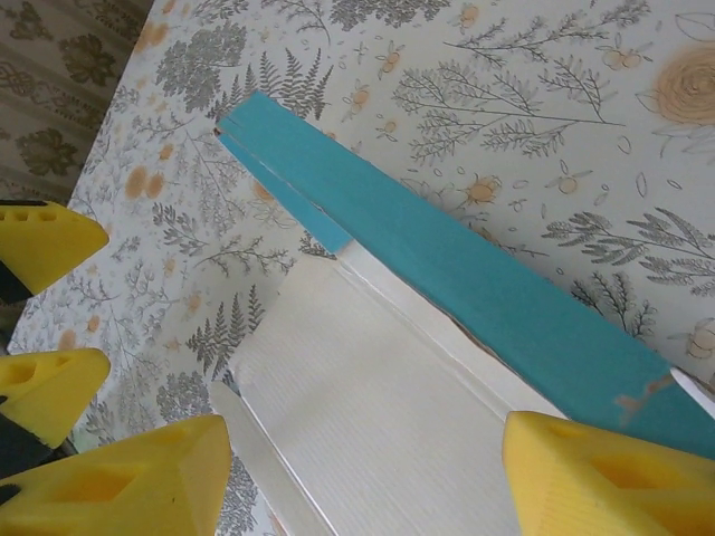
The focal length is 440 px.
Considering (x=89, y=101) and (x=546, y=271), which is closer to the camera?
(x=546, y=271)

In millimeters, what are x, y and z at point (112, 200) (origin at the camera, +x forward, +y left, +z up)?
(511, 293, 79)

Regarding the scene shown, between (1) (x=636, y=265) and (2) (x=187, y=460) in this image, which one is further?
(1) (x=636, y=265)

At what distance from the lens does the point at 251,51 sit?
16.88 inches

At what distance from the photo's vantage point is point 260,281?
1.147 ft

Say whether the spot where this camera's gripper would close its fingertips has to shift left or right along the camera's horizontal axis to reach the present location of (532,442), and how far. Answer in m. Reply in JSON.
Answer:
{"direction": "right", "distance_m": 0.030}

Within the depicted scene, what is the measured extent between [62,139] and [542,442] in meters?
0.732

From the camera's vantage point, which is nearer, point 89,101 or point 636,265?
point 636,265

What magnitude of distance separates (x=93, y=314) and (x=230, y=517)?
28.9 centimetres

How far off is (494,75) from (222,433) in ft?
0.894

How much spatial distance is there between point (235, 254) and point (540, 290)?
30.2 cm

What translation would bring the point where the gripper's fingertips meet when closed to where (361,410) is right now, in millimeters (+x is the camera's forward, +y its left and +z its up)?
(183, 1, -55)

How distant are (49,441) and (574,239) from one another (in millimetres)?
263

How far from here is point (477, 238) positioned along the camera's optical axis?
0.128m

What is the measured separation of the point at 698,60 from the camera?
0.723 ft

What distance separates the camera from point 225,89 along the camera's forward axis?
438 mm

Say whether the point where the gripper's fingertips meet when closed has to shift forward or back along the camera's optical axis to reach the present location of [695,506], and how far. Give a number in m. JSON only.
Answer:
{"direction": "back", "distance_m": 0.035}

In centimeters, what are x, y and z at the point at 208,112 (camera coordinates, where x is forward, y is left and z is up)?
(44.4, 15.6, 15.9)

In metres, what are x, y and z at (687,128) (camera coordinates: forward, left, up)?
(0.216, -0.164, 0.070)

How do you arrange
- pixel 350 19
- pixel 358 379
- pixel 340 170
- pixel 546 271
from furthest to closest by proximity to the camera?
pixel 350 19 > pixel 358 379 > pixel 546 271 > pixel 340 170

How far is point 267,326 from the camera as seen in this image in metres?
0.331

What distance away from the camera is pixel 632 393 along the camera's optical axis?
96 millimetres

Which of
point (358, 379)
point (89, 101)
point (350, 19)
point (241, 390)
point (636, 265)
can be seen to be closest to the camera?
point (636, 265)

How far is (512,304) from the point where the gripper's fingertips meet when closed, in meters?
0.051

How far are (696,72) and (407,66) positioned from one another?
177 millimetres

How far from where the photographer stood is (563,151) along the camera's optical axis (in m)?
0.246

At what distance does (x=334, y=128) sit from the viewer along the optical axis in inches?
13.58
